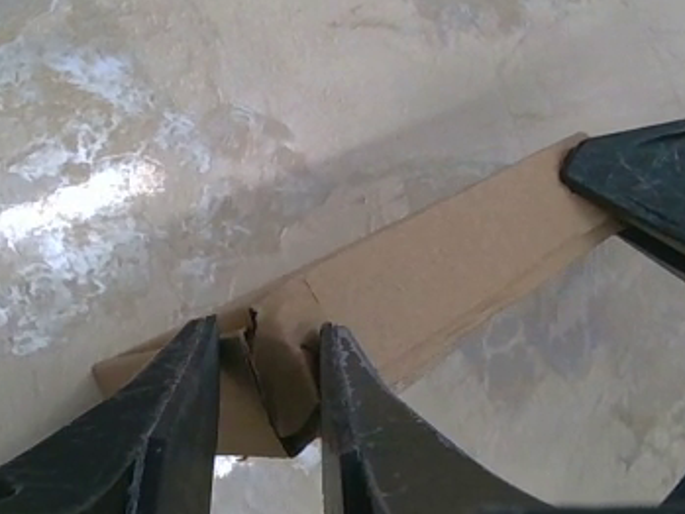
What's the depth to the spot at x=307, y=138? I'd say 263 millimeters.
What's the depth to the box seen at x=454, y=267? I'd say 177 millimeters.
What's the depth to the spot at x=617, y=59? I'd say 386 millimeters.
